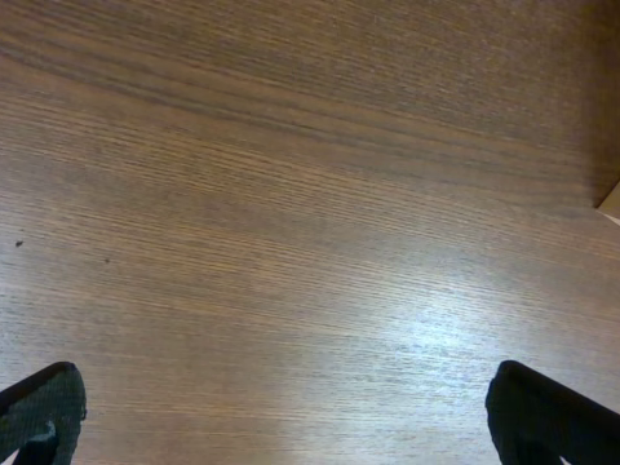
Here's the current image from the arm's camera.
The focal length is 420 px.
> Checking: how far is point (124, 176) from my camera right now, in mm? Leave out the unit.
197
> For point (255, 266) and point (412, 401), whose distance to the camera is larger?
point (412, 401)
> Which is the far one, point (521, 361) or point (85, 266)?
point (521, 361)
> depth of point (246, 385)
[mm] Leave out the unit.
257
